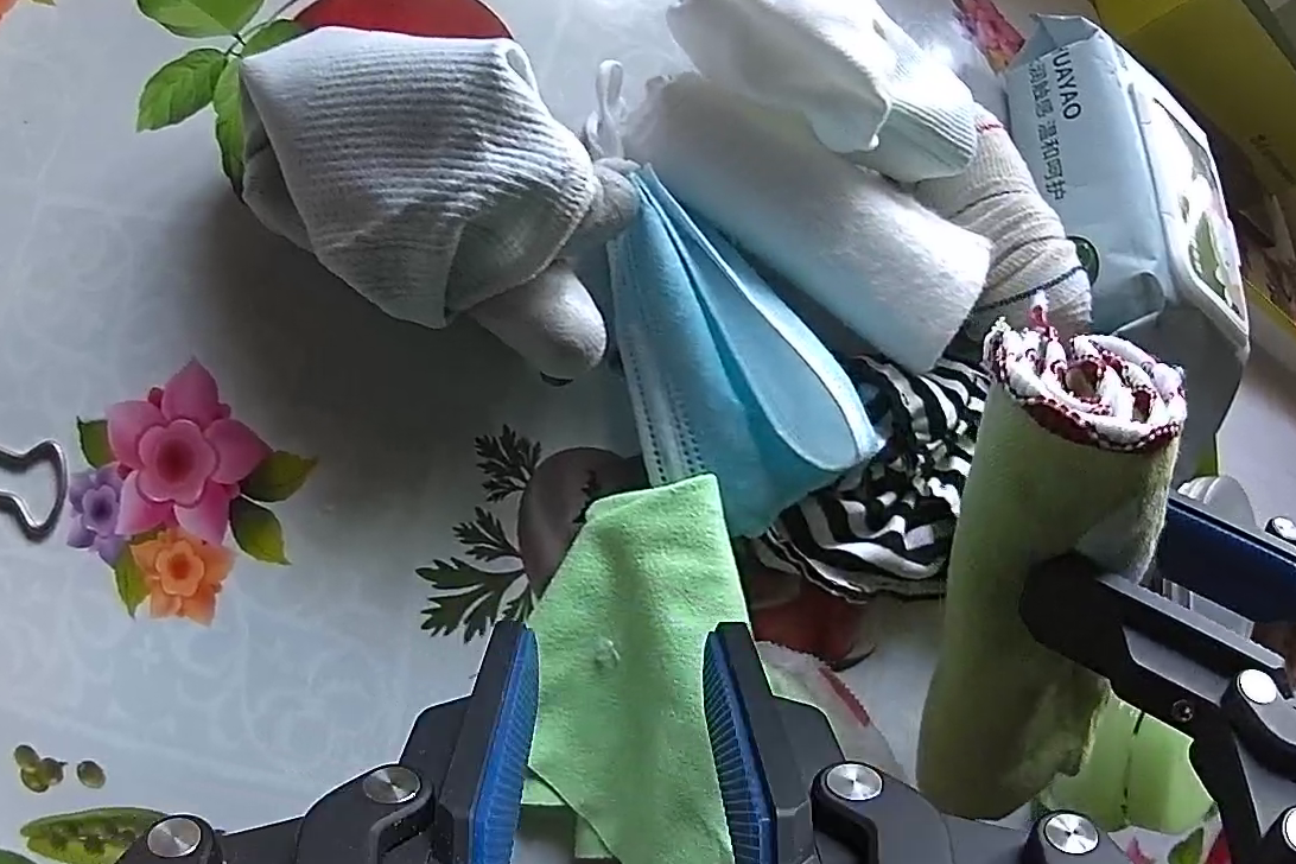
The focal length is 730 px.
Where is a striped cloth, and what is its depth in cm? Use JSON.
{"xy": [871, 533], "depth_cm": 18.0}
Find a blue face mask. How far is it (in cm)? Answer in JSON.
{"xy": [739, 394], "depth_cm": 15.6}
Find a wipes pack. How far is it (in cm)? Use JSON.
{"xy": [1116, 153], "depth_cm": 19.3}
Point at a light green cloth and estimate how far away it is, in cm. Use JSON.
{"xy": [621, 624], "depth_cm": 15.1}
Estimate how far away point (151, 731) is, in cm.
13.4
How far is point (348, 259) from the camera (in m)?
0.129
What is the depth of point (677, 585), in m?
0.146
